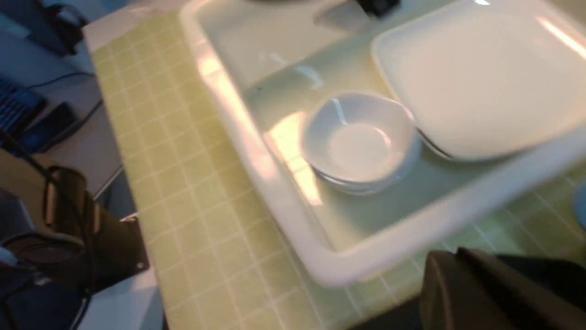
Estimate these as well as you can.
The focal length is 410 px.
What distance separates pixel column 380, row 121 from the camera?
A: 0.504m
B: 0.841m
C: 0.302m
D: 0.181m
Answer: A
Tell me the distance between the camera and pixel column 96, row 274.
A: 0.483m
B: 0.741m
C: 0.205m
D: 0.315m
Answer: A
What's the distance to pixel column 466, row 290 from the camera position?
A: 0.271m
B: 0.156m
C: 0.090m
D: 0.471m
Answer: C
Based on this photo, what's the distance between pixel column 145, row 34 and pixel column 466, row 290?
A: 0.328m
B: 0.513m
C: 0.803m
Answer: C
Can you tell if pixel column 348, row 203 is more than 0.94m away from the camera?
A: No
B: Yes
Answer: A
Now find how far pixel column 25, row 285 is from pixel column 348, row 203.
A: 0.844m
B: 0.411m
C: 1.734m
Answer: B
How far from pixel column 96, row 274 is pixel column 380, row 121?
A: 0.379m
B: 0.254m
Answer: A
